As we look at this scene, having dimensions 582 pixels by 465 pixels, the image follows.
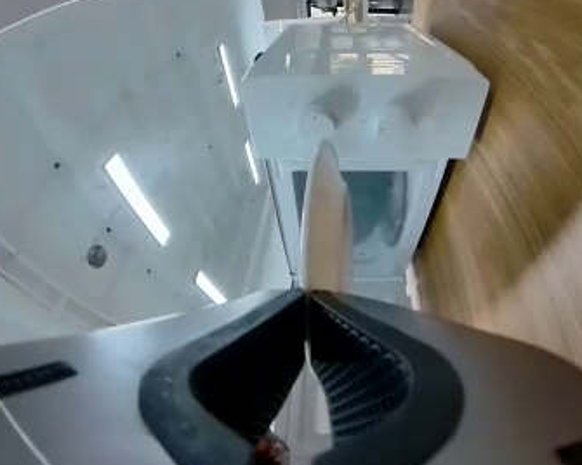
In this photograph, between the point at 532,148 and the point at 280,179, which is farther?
the point at 280,179

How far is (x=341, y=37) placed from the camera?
0.941 ft

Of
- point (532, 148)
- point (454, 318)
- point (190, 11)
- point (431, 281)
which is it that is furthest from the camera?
point (190, 11)

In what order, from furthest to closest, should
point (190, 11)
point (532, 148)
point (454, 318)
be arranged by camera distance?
point (190, 11) > point (454, 318) > point (532, 148)

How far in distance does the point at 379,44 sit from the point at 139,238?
4.01m

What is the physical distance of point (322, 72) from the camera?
20.6cm

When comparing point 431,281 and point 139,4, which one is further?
point 139,4

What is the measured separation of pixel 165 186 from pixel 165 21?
2.73m

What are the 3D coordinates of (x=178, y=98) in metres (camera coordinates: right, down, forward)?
(-2.030, -2.248, 4.010)

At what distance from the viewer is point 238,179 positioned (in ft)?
21.77

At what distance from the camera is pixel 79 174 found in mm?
2442

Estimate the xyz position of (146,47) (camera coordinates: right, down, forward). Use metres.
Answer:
(-2.199, -2.557, 2.980)

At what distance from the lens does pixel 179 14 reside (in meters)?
3.43

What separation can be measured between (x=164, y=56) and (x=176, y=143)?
146.9cm

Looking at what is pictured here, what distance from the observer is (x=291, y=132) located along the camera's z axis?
0.26 m

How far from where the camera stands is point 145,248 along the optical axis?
3.69 meters

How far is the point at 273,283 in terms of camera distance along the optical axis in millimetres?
5854

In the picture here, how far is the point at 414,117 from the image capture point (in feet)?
0.71

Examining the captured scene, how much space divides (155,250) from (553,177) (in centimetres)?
442.3

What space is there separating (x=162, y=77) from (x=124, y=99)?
97.7 centimetres

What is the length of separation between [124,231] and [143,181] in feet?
2.54

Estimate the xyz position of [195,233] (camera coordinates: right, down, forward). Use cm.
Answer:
(-184.8, 5.7, 506.2)

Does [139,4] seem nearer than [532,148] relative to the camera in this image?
No
